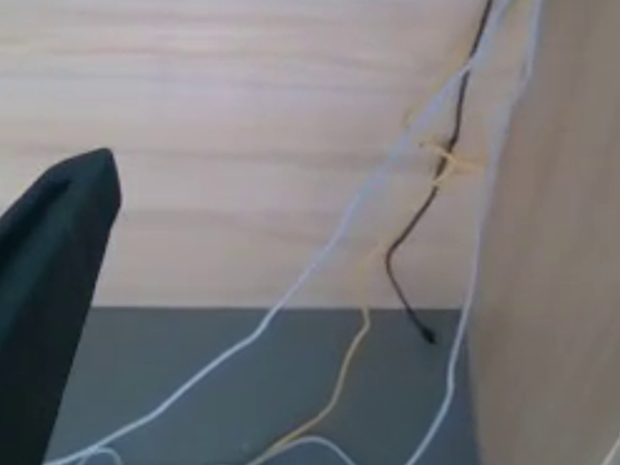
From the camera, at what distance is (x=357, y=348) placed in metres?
1.249

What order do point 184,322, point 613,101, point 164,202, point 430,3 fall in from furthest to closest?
point 184,322 > point 164,202 > point 430,3 > point 613,101

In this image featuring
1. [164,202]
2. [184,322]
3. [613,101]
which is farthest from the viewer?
[184,322]

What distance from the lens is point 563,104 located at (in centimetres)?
81.2

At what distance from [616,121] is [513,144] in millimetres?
330

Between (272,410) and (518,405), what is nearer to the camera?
(518,405)

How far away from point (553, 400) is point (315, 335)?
0.495 metres

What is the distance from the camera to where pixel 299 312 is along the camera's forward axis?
50.69 inches

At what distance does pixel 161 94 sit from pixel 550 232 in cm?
47.7

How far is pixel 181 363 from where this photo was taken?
1242 mm

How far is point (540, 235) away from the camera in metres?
0.877

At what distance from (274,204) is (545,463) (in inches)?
19.19

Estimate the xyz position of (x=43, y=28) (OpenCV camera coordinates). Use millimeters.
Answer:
(-287, -221, 955)

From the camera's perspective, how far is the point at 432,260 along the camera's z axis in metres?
1.206

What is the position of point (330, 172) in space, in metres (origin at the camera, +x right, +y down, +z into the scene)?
(0.029, -0.074, 1.096)

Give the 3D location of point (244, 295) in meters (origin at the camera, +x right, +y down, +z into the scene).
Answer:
(-0.093, 0.097, 1.287)

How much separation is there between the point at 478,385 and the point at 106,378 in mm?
519

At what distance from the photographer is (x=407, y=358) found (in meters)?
1.238

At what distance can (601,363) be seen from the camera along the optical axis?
70.2 cm

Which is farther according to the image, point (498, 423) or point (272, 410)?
point (272, 410)

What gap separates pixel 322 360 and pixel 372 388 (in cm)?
8.4

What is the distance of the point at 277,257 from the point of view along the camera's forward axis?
122.0 cm

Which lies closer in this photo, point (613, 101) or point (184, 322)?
point (613, 101)
